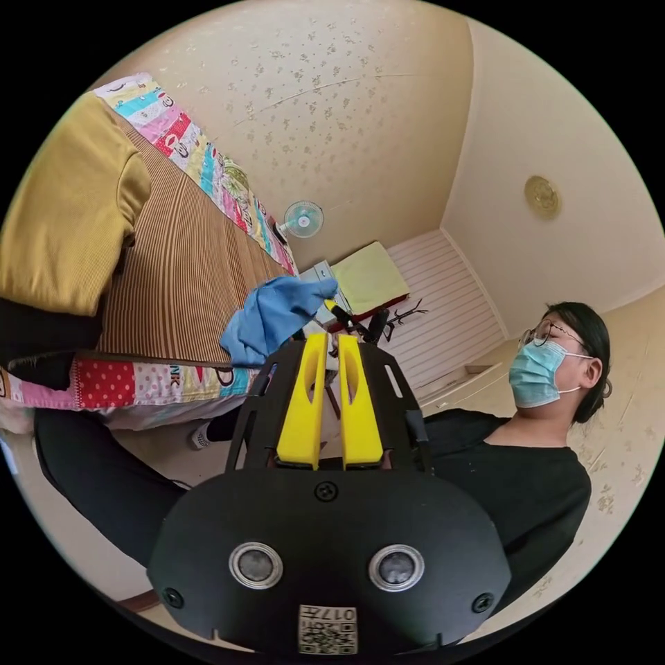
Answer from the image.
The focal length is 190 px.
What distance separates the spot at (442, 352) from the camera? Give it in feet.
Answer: 10.6
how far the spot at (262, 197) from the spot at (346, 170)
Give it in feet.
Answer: 3.4
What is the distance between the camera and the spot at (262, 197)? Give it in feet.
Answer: 5.9
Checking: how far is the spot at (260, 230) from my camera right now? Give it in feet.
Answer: 5.0
